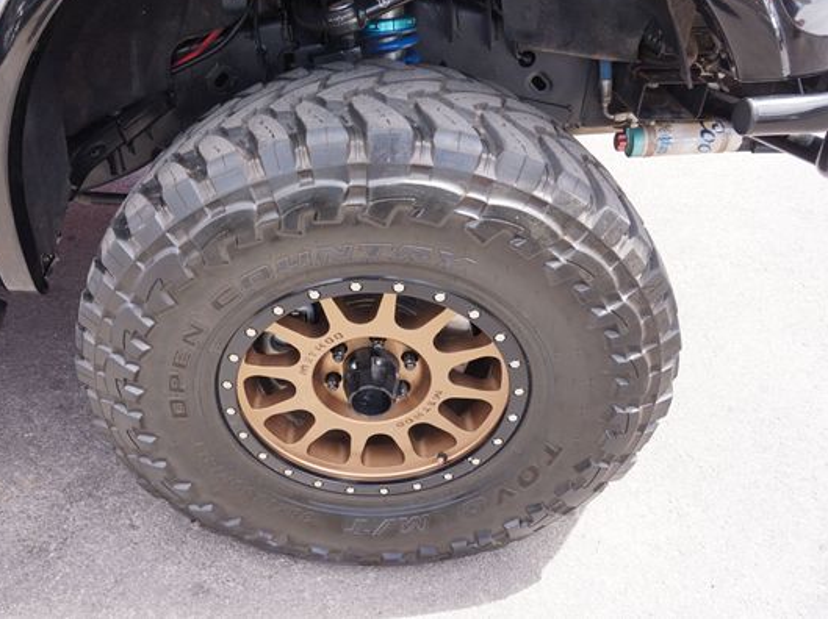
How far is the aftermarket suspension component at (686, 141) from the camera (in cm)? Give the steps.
Opposite edges: (613, 144), (742, 136)
Real span ≈ 25.4 cm
Span in the image = sqrt((742 - 613)^2 + (144 - 136)^2) = 129 px
Focal length ≈ 670 px
Distance from the camera = focal length * real span / span in the image = 670 * 25.4 / 129 = 131.9 cm
